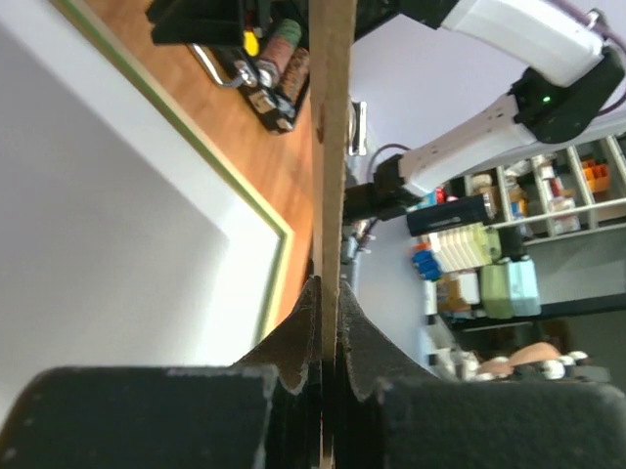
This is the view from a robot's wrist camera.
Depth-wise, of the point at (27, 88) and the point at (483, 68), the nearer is the point at (27, 88).
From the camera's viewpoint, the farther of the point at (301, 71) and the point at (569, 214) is the point at (569, 214).
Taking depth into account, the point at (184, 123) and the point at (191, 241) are 0.124m apart.
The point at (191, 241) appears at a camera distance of 0.431m.
